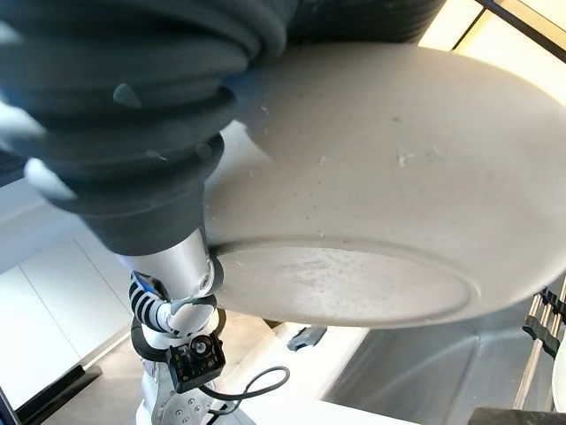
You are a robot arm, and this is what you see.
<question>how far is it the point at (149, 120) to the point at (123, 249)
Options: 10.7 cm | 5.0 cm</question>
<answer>5.0 cm</answer>
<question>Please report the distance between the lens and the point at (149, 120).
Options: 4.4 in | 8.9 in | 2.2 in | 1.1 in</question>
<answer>2.2 in</answer>
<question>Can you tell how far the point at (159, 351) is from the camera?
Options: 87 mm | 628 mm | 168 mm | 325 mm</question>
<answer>325 mm</answer>
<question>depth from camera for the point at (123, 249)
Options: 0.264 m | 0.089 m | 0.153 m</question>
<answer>0.089 m</answer>
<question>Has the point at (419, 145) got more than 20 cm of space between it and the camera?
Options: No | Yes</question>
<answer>No</answer>
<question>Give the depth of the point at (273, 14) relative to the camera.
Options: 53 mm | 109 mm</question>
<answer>53 mm</answer>
